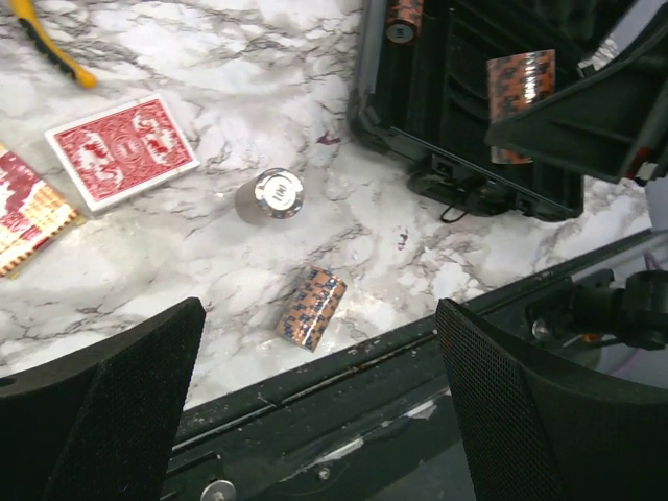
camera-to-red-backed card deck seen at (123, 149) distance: 313 millimeters
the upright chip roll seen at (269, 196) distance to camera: 314 millimeters
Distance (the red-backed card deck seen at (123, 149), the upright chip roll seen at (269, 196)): 119 millimeters
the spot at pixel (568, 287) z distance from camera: 571 millimeters
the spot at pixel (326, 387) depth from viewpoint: 404 millimeters
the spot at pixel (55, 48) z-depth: 298 millimeters
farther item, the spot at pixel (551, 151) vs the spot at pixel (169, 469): the spot at pixel (169, 469)
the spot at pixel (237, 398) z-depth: 364 millimeters
